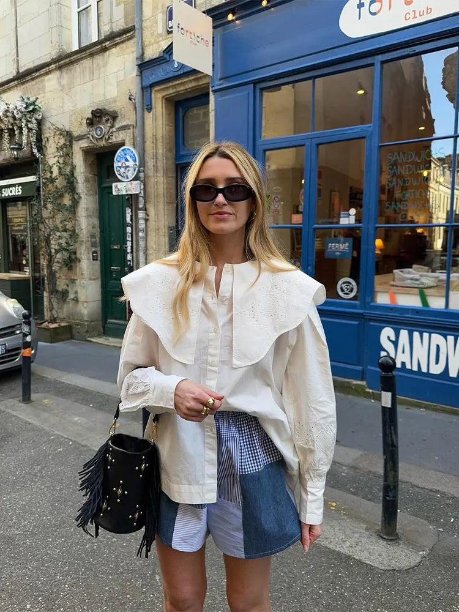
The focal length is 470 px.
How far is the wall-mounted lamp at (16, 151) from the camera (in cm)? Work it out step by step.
Edge pixels: (15, 142), (15, 160)
True size ~ 34.5 cm
Size in the image = 160 - 142 = 18 px
Depth = focal length * true size / size in the image = 470 * 34.5 / 18 = 900.8 cm
